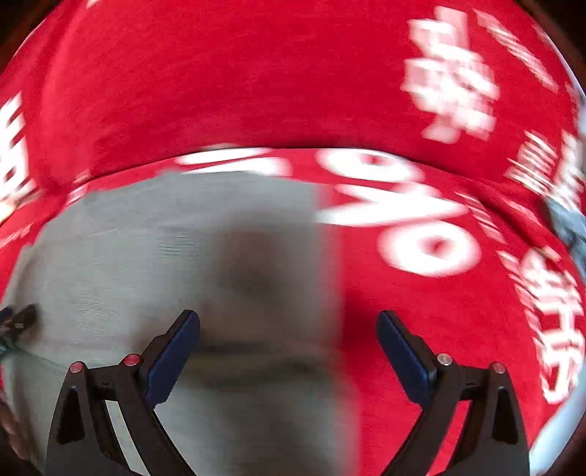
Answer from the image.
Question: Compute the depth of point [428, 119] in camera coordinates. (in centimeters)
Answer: Estimated at 21.9 centimeters.

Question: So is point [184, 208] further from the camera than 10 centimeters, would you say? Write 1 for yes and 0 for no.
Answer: 1

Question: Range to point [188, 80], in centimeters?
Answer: Roughly 17.7 centimeters.

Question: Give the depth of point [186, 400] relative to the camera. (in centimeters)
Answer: Around 10.5 centimeters.

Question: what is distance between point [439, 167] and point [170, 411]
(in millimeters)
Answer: The distance is about 447 millimeters.

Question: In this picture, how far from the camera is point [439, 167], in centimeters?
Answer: The camera is 29.4 centimeters from point [439, 167].

